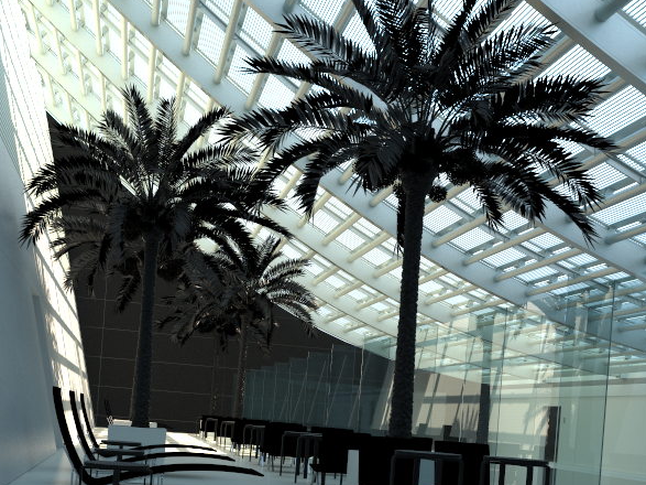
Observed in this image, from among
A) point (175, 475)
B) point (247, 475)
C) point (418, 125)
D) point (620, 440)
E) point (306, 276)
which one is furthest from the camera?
point (306, 276)

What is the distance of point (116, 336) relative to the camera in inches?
1635

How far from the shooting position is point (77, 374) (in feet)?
106

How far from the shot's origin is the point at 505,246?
22.4m

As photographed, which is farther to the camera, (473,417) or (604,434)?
(473,417)

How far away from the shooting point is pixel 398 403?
40.5 feet

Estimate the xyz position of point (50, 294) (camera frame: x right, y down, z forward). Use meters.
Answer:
(-6.89, 1.35, 24.81)

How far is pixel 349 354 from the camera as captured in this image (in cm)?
2054

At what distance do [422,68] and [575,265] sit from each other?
12296 mm

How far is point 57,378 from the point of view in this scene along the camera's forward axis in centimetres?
2246

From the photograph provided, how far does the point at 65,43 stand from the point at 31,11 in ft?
6.00

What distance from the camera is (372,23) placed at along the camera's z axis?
40.9 ft

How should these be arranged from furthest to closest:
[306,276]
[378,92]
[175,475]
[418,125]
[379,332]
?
[379,332], [306,276], [175,475], [378,92], [418,125]

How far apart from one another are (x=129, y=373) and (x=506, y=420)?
1243 inches

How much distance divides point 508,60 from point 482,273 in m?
13.2

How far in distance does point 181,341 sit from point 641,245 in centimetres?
2479

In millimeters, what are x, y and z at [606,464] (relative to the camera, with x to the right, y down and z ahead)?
(2812, 2159, 9167)

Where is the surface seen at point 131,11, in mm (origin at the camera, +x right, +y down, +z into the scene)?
(-4518, -5342, 24570)

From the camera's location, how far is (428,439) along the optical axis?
13575mm

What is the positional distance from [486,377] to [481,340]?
485 millimetres

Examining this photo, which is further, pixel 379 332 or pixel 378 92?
pixel 379 332

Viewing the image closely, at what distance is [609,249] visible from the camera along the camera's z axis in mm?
19457

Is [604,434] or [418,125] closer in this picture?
[604,434]
